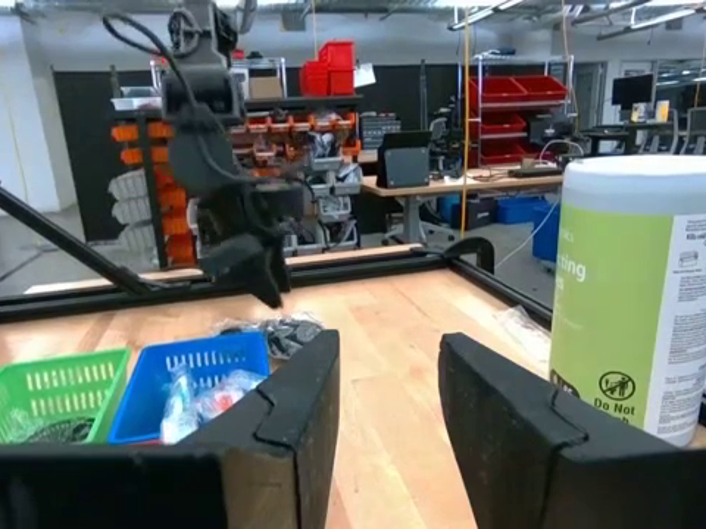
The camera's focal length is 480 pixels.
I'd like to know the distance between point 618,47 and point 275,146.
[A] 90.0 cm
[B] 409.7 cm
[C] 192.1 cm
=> B
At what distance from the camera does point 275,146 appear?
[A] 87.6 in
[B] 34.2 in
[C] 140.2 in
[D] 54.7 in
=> A
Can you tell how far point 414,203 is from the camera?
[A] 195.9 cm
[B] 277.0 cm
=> B
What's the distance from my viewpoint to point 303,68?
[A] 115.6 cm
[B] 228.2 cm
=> B
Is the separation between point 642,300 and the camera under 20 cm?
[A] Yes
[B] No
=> B
